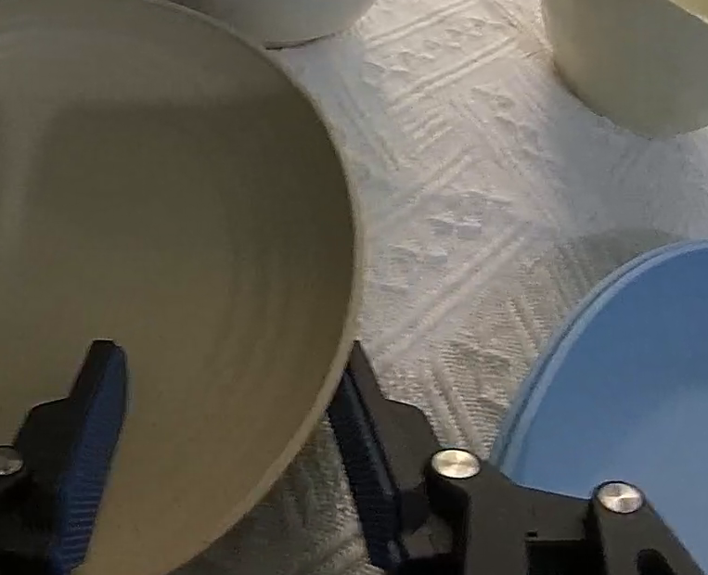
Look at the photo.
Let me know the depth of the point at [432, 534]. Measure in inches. 3.0 inches
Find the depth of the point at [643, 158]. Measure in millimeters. 204 millimeters
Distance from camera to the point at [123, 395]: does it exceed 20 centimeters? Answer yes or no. no
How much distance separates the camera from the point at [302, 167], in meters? 0.133 meters
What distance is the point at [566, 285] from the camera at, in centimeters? 16.5 centimeters
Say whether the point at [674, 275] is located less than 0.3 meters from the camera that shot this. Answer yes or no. yes
